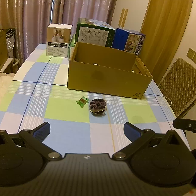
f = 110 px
Measured from the camera, the open cardboard box @ (x=108, y=81) is 43cm away.
The estimated depth of pixel (x=110, y=113) from the camera is 41cm.
The checked tablecloth @ (x=66, y=111) is at a depth of 37cm.
The difference in camera distance, the dark purple scrunchie @ (x=98, y=105) minus pixel (x=114, y=141), is 6cm.
Of pixel (x=7, y=44) and pixel (x=136, y=118), the one in front from the camera's view is pixel (x=136, y=118).
Pixel (x=26, y=138) sits 7cm from the camera.
Pixel (x=154, y=136) has a depth from the camera of 8cm.
Seen from the camera, pixel (x=26, y=155) lies at a depth of 5cm.
